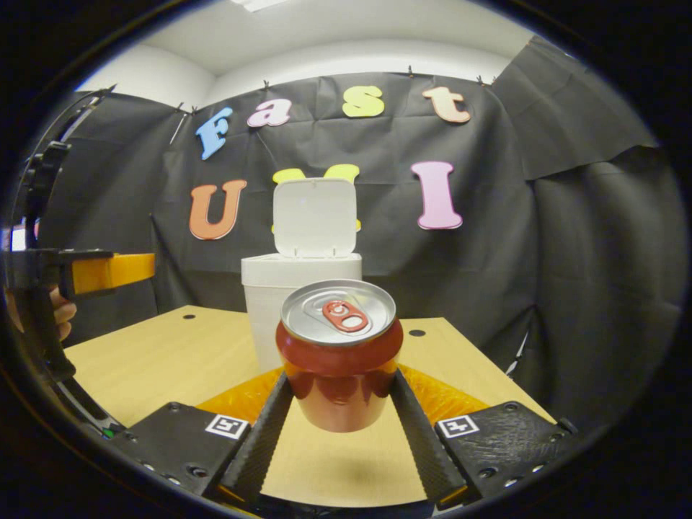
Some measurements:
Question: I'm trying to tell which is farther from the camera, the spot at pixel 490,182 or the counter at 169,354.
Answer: That would be the spot at pixel 490,182.

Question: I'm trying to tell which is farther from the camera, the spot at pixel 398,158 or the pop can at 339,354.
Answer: That would be the spot at pixel 398,158.

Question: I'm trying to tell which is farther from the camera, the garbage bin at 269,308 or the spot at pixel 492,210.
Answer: That would be the spot at pixel 492,210.

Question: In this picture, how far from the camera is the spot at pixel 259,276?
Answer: That's 331mm.

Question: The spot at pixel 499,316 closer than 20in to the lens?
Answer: No.

